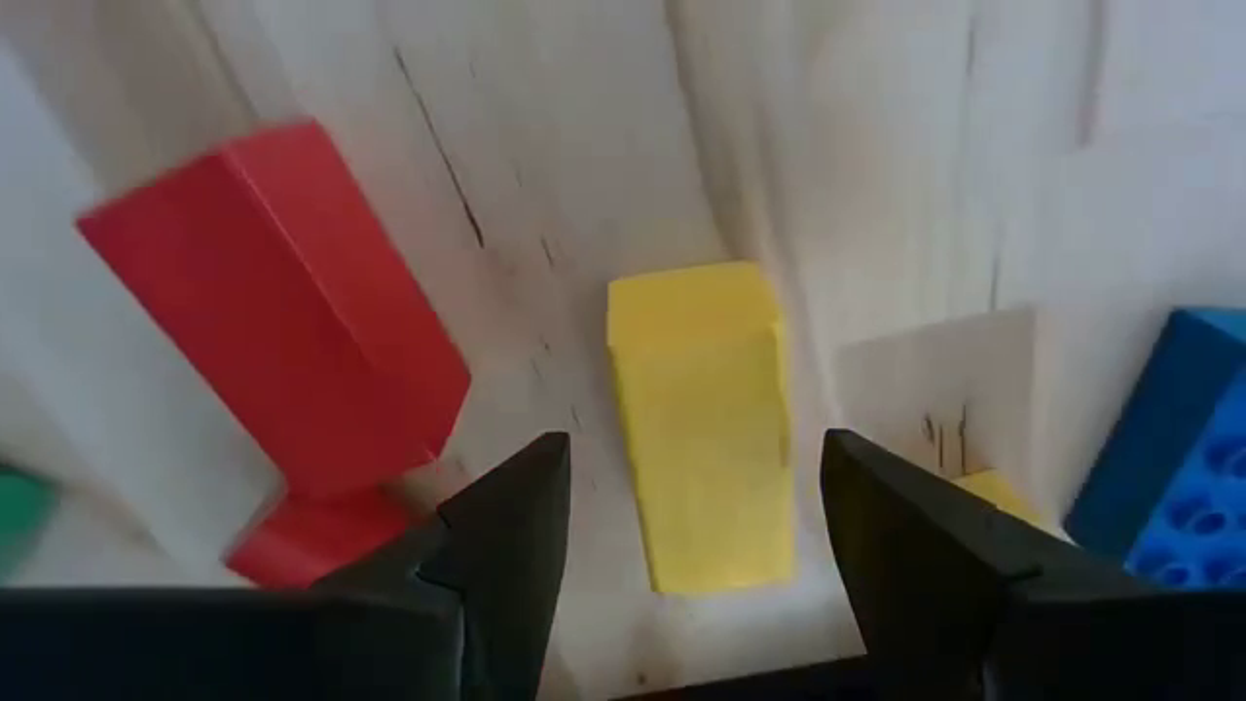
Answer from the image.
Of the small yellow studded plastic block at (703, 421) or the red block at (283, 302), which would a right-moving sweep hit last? the small yellow studded plastic block
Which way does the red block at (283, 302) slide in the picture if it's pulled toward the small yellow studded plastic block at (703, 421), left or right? right
